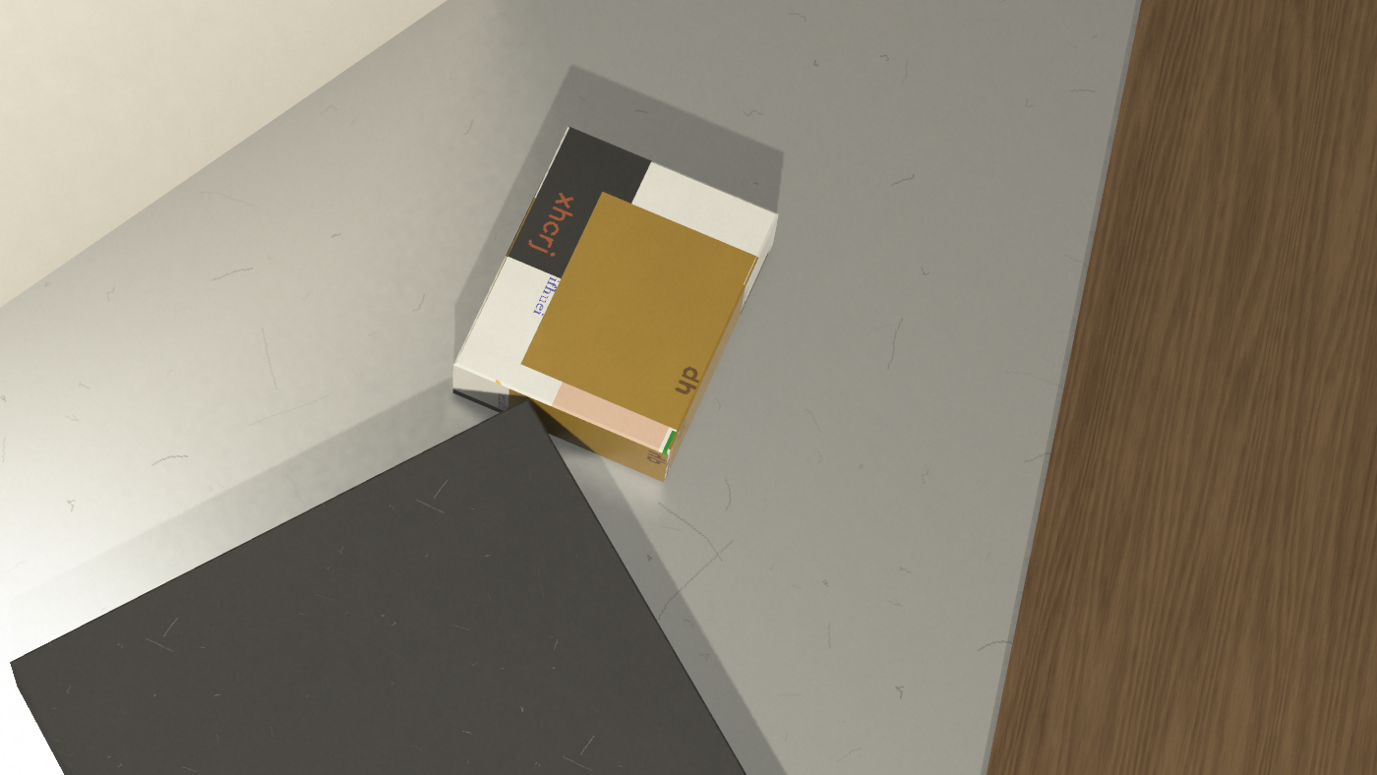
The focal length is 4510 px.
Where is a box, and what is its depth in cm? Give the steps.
Location: (615, 302)
Opposite edges: (553, 435), (674, 170)
Apparent span = √((674 - 553)² + (435 - 170)²) = 291 px
Actual span ≈ 9.5 cm
Depth = focal length × actual span / apparent span = 4510 × 9.5 / 291 = 147.2 cm
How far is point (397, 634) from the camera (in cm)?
140.6
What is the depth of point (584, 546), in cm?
142.0
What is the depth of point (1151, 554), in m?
2.452
